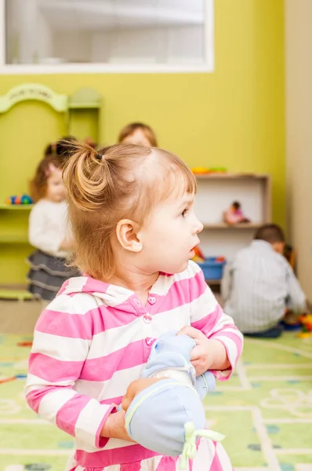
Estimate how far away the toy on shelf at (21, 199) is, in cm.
347.3
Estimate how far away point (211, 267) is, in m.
3.406
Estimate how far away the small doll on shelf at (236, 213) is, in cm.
356.2
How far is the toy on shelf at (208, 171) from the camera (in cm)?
349.2
